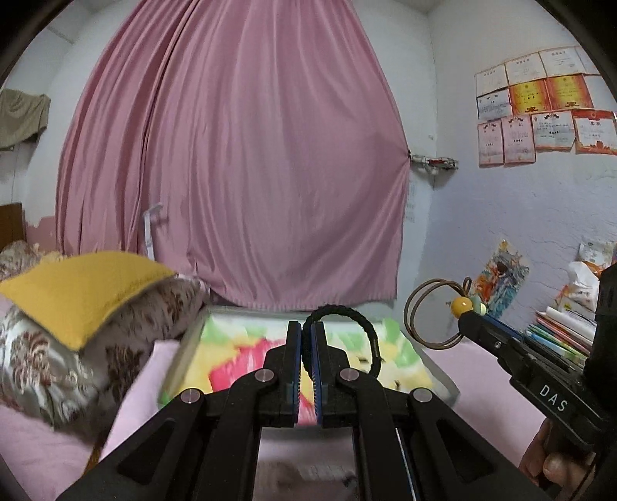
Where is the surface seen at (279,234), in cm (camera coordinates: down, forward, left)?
(-18.8, 131.5, 14.2)

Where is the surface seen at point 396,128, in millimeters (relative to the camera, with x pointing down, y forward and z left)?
(-891, 1233, -581)

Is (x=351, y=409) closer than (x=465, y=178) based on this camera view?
Yes

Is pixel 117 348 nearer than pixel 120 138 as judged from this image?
Yes

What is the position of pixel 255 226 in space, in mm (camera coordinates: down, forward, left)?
(-239, 1299, 277)

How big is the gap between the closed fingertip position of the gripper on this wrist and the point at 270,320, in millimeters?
302

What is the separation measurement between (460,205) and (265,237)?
1.184 metres

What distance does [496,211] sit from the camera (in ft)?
2.921

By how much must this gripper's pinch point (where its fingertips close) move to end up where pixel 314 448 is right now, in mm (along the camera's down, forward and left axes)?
(146, 58, -9)

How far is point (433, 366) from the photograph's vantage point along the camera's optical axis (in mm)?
297

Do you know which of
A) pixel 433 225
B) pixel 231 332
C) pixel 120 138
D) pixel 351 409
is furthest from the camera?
pixel 433 225

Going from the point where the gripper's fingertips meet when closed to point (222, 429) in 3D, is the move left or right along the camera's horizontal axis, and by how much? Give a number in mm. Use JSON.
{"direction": "left", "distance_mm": 21}

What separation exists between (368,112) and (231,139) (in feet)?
2.694

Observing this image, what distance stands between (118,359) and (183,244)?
0.976 m

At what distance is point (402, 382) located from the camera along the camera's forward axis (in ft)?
0.985

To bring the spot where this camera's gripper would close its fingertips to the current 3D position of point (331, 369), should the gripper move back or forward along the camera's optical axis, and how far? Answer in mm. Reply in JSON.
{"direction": "back", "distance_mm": 50}

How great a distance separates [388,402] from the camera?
65 millimetres

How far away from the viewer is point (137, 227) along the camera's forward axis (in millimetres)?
1136

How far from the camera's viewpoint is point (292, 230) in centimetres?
131.1

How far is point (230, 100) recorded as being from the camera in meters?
1.055

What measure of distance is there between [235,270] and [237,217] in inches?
12.28

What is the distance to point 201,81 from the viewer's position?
973 mm

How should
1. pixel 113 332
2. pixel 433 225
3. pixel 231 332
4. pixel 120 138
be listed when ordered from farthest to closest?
pixel 433 225 > pixel 120 138 > pixel 113 332 > pixel 231 332

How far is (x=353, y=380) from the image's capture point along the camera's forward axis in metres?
0.071

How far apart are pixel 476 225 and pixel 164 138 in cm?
185.8

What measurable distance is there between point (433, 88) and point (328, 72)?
0.863 m

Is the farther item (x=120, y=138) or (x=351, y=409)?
(x=120, y=138)
